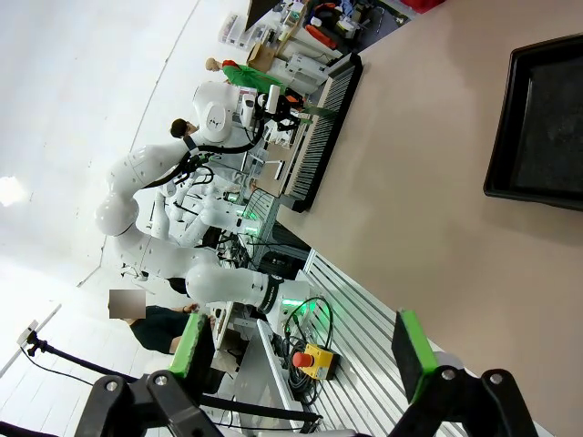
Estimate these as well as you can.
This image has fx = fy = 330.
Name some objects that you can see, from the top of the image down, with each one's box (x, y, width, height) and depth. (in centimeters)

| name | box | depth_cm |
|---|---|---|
| clear plastic container | [219, 13, 48, 37] | 458.0 |
| black tray | [484, 36, 99, 174] | 25.9 |
| cardboard box | [247, 43, 29, 30] | 451.0 |

